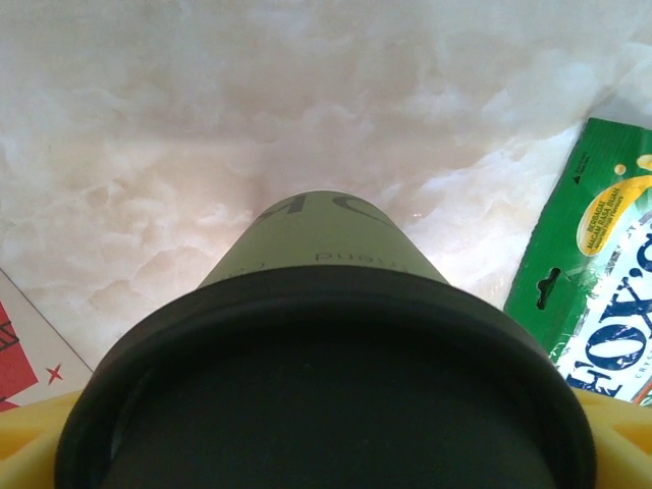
The green sweet packet seen at <601, 266> is at a depth of 0.146 m.
The spot at pixel <612, 418> is at a depth of 0.070 m.
The spot at pixel <87, 412> is at a depth of 0.063 m.
The spot at pixel <106, 144> is at a depth of 0.148 m.
The spot at pixel <152, 88> is at a depth of 0.141 m.
The spot at pixel <58, 79> is at a depth of 0.139 m.
